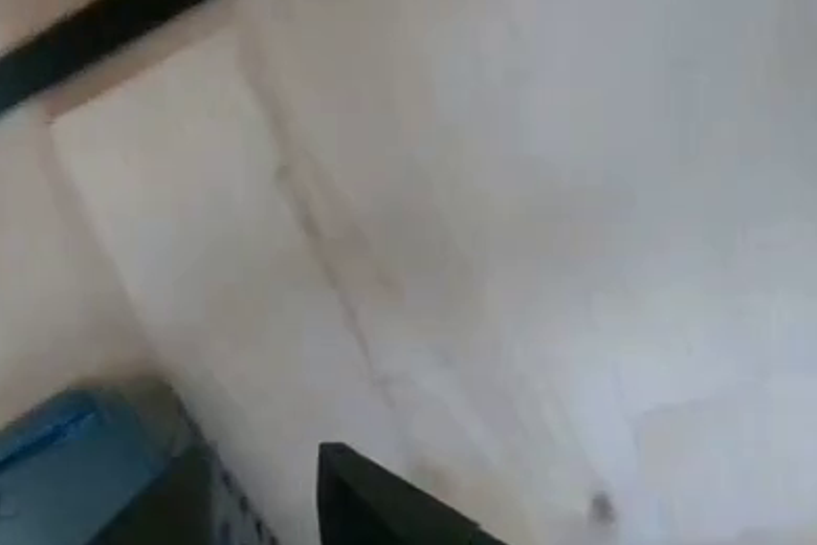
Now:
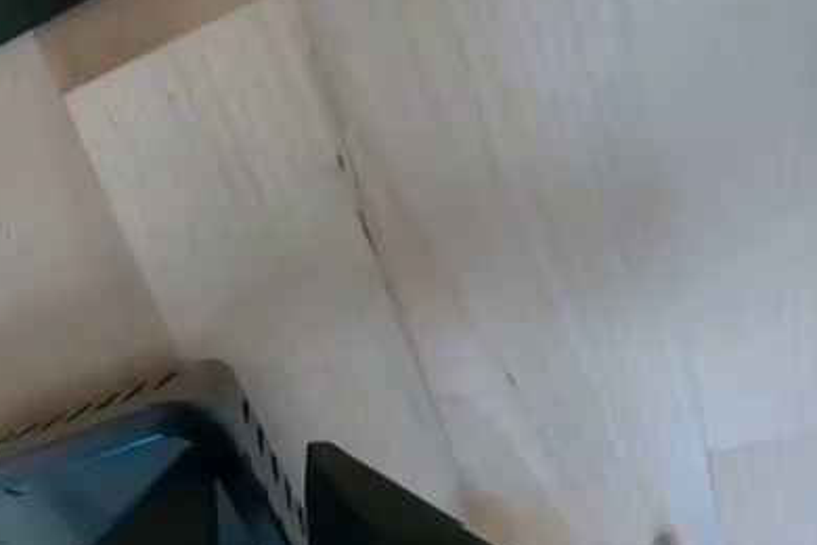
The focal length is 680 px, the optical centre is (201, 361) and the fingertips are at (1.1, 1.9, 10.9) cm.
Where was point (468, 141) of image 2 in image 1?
[390, 152]
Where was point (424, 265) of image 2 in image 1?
[364, 262]
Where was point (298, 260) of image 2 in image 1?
[253, 258]
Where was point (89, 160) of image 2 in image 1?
[74, 186]
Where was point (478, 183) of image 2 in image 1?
[402, 188]
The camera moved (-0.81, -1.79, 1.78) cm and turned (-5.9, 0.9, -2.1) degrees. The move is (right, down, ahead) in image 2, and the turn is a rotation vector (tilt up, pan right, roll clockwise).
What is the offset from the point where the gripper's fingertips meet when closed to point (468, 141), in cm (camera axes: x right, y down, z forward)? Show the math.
Same point in image 1: (390, 152)
Lens distortion: small
Without the rotation = (390, 152) rotated by (5.9, -0.9, 2.1) degrees = (394, 81)
Shift in x = 394 - 468 = -74 px
Pixels from centre = 394 - 201 = 193 px
Depth = (focal length · move right - pixels from centre · move ahead) / shift = (680 · (-0.81) - 193 · 1.78) / (-74) = (-550.8 - 343.54) / (-74) = -894.34 / (-74) = 12.1 cm
Right of the camera = (x - centre x) · depth / focal length = (468 - 201) · 12.1 / 680 = 4.8 cm
Down from the camera = (y - centre y) · depth / focal length = (141 - 361) · 12.1 / 680 = -3.9 cm
From the fingertips = (right, down, depth) - fingertips = (4.8, -3.9, 12.1) - (1.1, 1.9, 10.9) = (3.7, -5.8, 1.2) cm
Between the fingers? no
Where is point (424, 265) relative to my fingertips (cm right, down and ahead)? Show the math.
Same point in image 1: (364, 262)
Lens distortion: small
Without the rotation = (364, 262) rotated by (5.9, -0.9, 2.1) degrees = (361, 196)
Shift in y = 196 - 265 = -69 px
Pixels from centre = 196 - 361 = -165 px
Depth = (focal length · move down - pixels from centre · move ahead) / shift = (680 · (-1.79) - (-165) · 1.78) / (-69) = (-1217.2 - (-293.7)) / (-69) = -923.5 / (-69) = 13.4 cm
Right of the camera = (x - centre x) · depth / focal length = (424 - 201) · 13.4 / 680 = 4.4 cm
Down from the camera = (y - centre y) · depth / focal length = (265 - 361) · 13.4 / 680 = -1.9 cm
From the fingertips = (right, down, depth) - fingertips = (4.4, -1.9, 13.4) - (1.1, 1.9, 10.9) = (3.3, -3.8, 2.5) cm
Between the fingers? no
